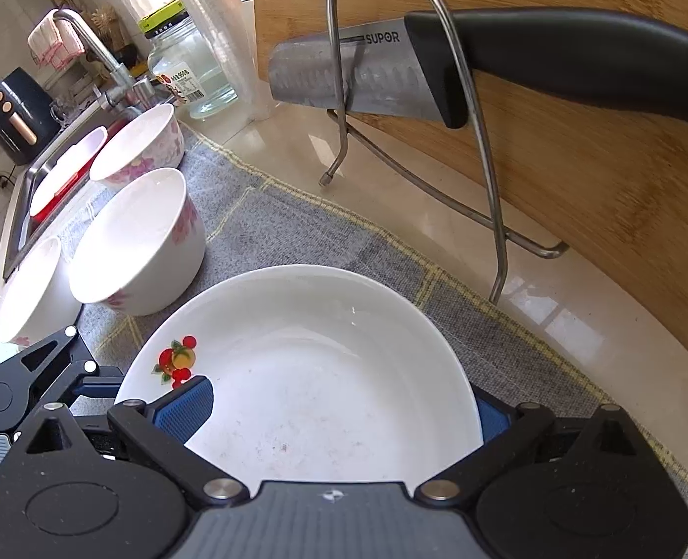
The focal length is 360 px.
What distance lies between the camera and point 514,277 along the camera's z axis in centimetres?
17.2

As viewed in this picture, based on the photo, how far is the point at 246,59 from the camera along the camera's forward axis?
283mm

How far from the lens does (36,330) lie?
22.2 centimetres

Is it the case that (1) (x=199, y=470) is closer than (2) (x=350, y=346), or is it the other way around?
(1) (x=199, y=470)

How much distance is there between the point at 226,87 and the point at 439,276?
346 mm

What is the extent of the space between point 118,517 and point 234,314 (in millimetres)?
125

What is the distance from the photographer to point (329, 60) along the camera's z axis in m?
0.173

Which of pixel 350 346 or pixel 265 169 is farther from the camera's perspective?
pixel 265 169

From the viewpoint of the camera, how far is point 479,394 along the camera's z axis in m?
0.110

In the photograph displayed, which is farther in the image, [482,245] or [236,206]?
[236,206]

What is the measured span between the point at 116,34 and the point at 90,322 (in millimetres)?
895

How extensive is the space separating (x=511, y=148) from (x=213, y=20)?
0.277 metres

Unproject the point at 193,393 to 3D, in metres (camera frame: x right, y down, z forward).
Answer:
(-0.051, 0.038, 0.113)

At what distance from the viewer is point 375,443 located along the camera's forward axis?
0.433 ft

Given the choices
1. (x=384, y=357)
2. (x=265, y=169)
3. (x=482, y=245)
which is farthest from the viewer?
(x=265, y=169)

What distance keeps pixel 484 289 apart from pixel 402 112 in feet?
0.306

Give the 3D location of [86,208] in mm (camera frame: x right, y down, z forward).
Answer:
(-323, -93, 376)

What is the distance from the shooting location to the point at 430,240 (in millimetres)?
197

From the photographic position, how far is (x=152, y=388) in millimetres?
155

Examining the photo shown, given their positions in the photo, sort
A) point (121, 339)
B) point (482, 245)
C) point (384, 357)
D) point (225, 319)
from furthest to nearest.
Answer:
point (121, 339)
point (482, 245)
point (225, 319)
point (384, 357)

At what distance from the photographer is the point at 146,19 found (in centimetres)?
28.9

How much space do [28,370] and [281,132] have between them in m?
0.271

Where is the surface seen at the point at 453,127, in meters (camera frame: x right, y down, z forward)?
(0.043, -0.059, 0.130)
